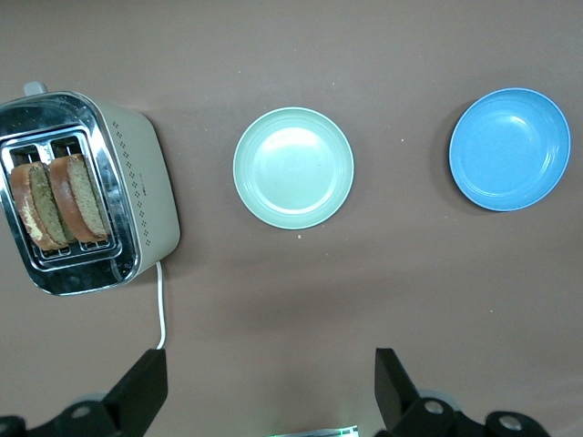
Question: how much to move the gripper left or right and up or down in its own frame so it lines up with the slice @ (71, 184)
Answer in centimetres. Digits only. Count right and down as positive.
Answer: -23.7, -8.4

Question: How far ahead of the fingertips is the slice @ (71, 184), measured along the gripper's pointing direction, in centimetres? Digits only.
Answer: 23.1

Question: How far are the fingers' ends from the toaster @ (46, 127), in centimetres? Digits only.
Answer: 41.9

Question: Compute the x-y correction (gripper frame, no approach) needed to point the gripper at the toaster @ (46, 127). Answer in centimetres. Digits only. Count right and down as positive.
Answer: -28.6, -15.3

